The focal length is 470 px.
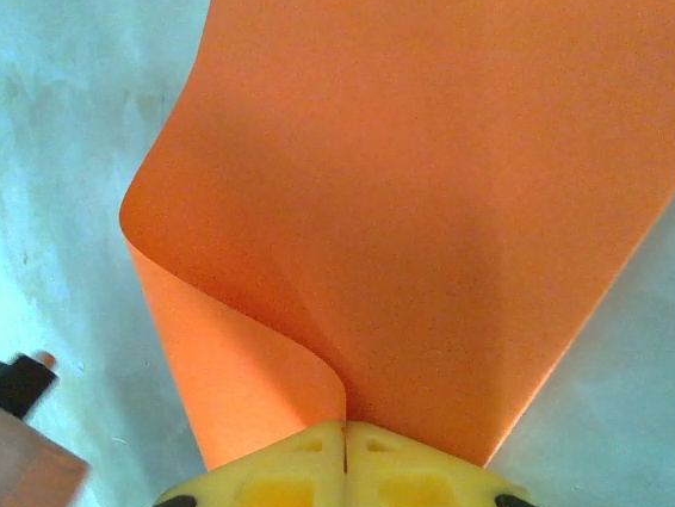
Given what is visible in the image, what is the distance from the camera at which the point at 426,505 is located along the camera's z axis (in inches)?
2.76

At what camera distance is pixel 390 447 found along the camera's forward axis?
0.077 m

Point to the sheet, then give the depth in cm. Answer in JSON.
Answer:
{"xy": [437, 192], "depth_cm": 7.4}

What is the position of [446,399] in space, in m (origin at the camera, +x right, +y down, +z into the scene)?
(0.018, 0.024, 0.077)

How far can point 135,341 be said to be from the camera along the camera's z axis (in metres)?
0.145

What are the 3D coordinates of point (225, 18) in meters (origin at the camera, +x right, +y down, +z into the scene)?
(-0.023, -0.048, 0.097)

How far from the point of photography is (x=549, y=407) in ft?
0.225

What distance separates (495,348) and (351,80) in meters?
0.050

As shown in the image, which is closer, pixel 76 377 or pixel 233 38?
pixel 233 38

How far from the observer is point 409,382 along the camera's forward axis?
8.1 centimetres

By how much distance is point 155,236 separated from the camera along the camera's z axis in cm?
11.7

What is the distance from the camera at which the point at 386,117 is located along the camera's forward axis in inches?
3.04

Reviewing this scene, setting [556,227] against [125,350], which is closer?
[556,227]

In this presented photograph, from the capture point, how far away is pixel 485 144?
68 mm

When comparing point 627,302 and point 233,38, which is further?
point 233,38

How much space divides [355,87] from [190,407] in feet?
0.289

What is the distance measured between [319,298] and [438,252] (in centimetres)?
2.7
